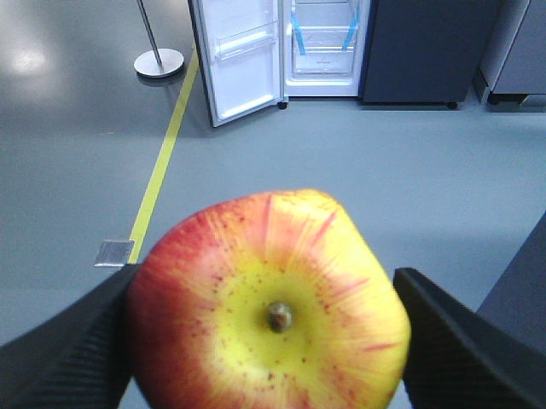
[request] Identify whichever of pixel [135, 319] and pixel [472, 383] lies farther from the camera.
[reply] pixel [135, 319]
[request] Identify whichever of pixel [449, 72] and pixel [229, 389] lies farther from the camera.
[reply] pixel [449, 72]
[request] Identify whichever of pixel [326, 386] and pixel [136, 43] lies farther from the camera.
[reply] pixel [136, 43]
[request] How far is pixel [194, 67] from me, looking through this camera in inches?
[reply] 92.6
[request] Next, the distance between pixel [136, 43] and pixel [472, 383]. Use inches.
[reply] 110.9
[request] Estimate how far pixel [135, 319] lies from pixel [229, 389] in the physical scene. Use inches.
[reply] 1.1
